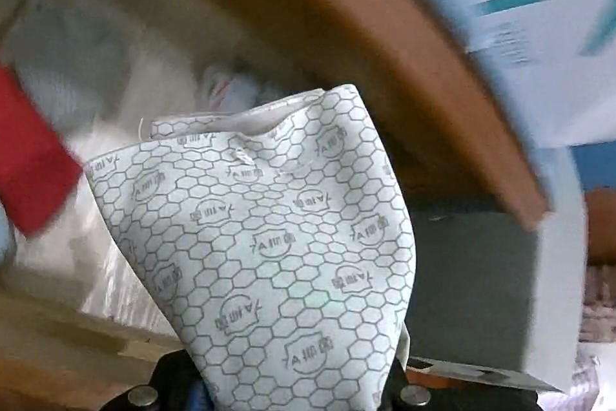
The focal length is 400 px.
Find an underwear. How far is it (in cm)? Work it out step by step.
Pixel: (277, 259)
Opposite edges: (185, 349), (413, 238)
Apparent size = √((413 - 185)² + (349 - 238)²) = 254 px
Real size ≈ 6.5 cm
Depth = focal length × real size / apparent size = 400 × 6.5 / 254 = 10.2 cm
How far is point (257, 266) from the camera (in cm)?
9.4
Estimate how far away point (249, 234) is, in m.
0.097
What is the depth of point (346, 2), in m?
0.135
